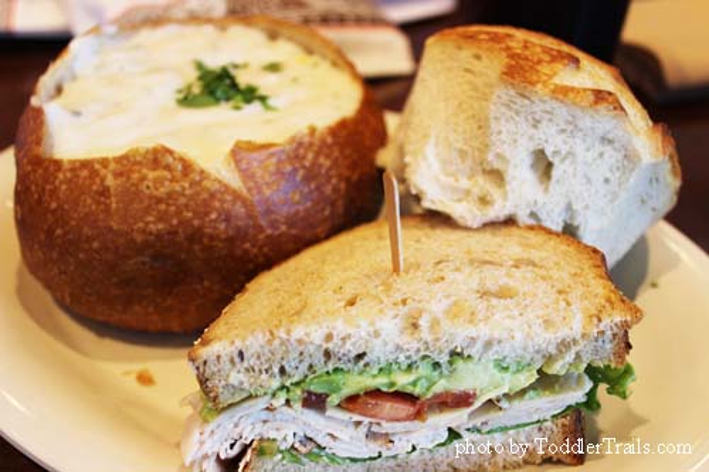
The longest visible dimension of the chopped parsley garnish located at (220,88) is 1.2 in.
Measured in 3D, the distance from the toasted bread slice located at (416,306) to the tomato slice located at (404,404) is 1.1 in.
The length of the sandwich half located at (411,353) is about 5.0 in.
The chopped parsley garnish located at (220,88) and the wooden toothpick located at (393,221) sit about 4.0 in from each other.
